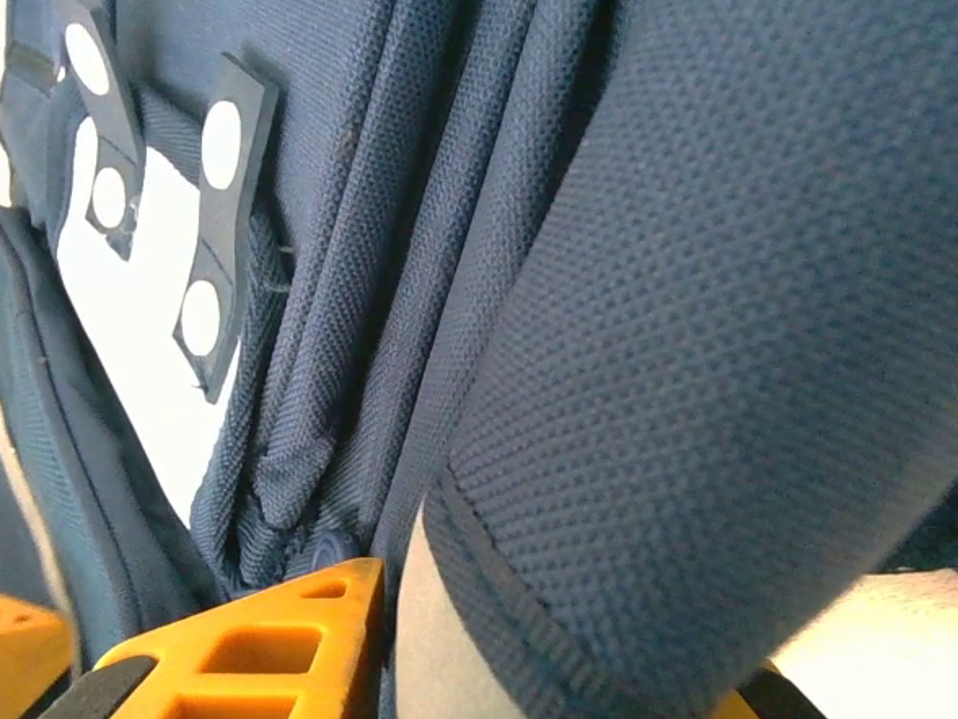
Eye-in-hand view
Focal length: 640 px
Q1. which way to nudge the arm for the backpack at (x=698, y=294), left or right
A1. right

